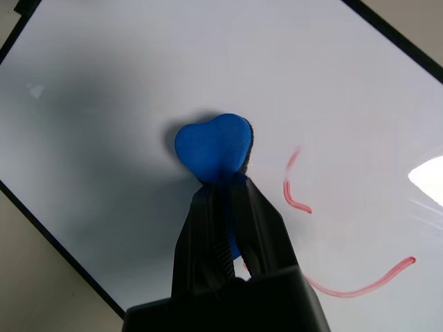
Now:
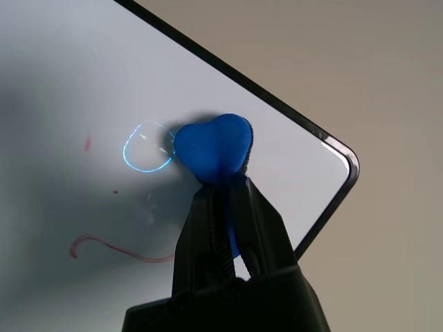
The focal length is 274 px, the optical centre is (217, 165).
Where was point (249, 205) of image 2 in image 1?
on the gripper
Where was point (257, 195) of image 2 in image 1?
on the gripper
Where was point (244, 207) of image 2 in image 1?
on the gripper
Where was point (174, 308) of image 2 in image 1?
on the gripper
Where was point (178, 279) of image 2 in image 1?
on the gripper
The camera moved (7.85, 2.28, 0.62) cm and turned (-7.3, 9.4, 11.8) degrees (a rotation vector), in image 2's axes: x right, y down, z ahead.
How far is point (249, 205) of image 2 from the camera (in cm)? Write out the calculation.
Match in image 1: it moves with the camera, so can't triangulate
Depth by eye: about 9.8 cm
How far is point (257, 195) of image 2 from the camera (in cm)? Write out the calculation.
Match in image 1: it moves with the camera, so can't triangulate
Depth by eye: about 10.5 cm
